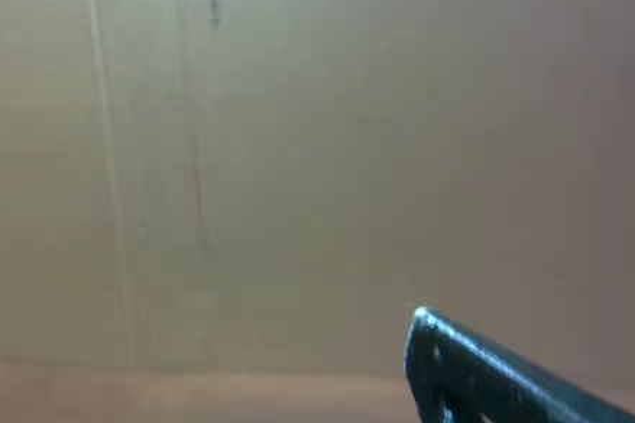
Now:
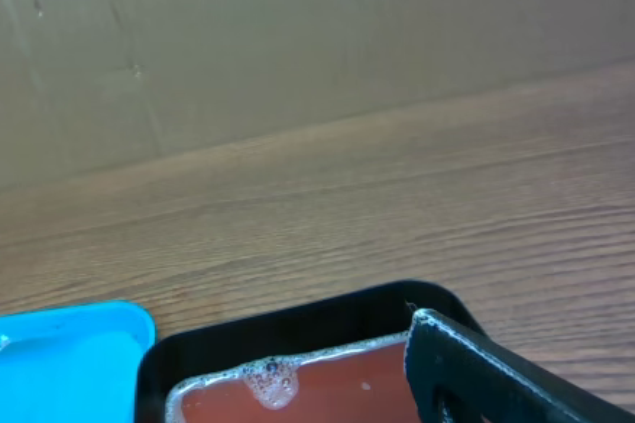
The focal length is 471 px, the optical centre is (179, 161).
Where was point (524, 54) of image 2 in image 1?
[562, 352]
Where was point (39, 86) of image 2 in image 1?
[126, 285]
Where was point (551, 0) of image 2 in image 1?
[585, 312]
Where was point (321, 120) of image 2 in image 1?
[370, 370]
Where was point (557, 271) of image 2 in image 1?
out of view
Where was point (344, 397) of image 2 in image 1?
out of view
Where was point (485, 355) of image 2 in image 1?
on the gripper
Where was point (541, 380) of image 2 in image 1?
on the gripper
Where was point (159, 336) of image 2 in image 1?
out of view
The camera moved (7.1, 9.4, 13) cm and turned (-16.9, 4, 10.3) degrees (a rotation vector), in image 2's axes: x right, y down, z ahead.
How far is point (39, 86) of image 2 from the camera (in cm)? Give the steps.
In image 1: (126, 285)
Lens distortion: small
Corrected for the turn = (126, 285) rotated by (16.9, -4, -10.3) degrees = (105, 155)
Disparity in y = 155 - 86 = 69 px
Pixels from centre = 155 - 161 = -6 px
Depth = (focal length * move down - pixels from centre * move ahead) / disparity = (471 * 9.4 - (-6) * 13) / 69 = (4427.4 - (-78)) / 69 = 4505.4 / 69 = 65.3 cm
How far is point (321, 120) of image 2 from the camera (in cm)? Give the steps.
In image 1: (370, 370)
Lens distortion: small
Corrected for the turn = (370, 370) rotated by (16.9, -4, -10.3) degrees = (340, 186)
Disparity in y = 186 - 120 = 66 px
Pixels from centre = 186 - 161 = 25 px
Depth = (focal length * move down - pixels from centre * move ahead) / disparity = (471 * 9.4 - 25 * 13) / 66 = (4427.4 - 325) / 66 = 4102.4 / 66 = 62.2 cm
